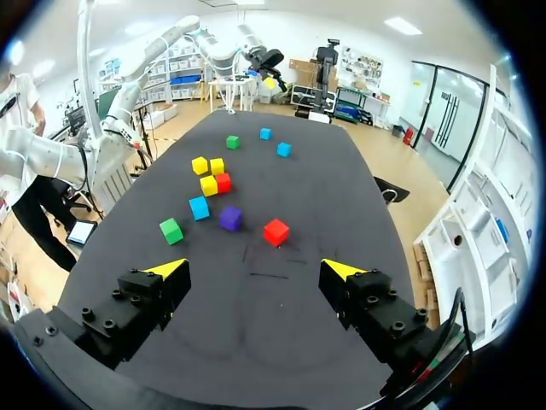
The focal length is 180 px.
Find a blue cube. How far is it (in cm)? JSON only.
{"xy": [198, 204], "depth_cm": 32.1}
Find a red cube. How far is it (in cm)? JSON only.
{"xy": [275, 232], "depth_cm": 29.0}
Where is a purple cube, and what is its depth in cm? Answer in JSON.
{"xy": [232, 215], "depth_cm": 30.7}
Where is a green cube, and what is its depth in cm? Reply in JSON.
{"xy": [171, 231], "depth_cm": 27.0}
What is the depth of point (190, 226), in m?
0.32
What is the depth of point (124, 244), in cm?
26.6
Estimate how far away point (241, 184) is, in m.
0.42
